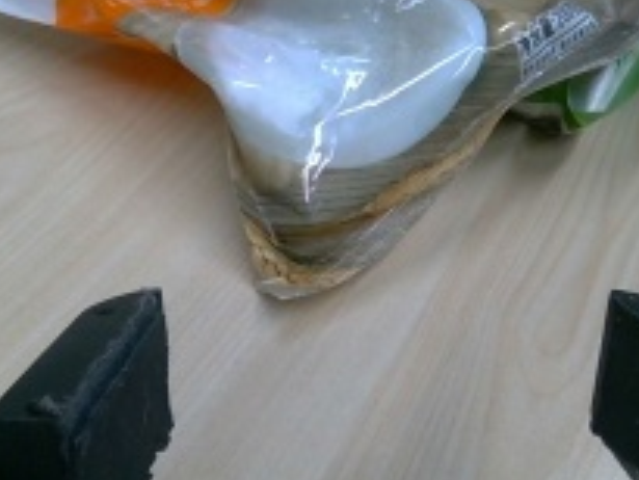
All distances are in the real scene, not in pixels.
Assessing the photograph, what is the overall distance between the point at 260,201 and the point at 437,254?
54 millimetres

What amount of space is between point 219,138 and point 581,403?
136 millimetres

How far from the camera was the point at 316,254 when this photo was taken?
0.185 meters

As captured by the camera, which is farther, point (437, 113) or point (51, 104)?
point (51, 104)

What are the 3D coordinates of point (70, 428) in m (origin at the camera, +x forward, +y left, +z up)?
(0.066, 0.025, -0.019)

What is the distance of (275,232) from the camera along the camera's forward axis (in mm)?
185

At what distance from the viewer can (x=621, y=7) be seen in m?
0.219

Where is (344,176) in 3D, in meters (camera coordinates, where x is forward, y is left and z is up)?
(0.185, -0.007, 0.017)

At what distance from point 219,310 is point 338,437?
0.047m

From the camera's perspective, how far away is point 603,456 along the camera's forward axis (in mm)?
158

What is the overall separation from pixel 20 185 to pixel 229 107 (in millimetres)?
70

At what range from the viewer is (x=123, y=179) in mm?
209

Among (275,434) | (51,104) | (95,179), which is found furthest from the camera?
(51,104)

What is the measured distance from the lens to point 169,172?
212 mm

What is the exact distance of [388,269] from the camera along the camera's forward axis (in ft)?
0.634

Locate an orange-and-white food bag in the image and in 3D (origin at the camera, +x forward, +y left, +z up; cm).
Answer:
(350, 60), at (19.7, -0.9, 5.1)

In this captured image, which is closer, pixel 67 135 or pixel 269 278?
pixel 269 278

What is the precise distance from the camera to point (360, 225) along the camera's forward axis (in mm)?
188
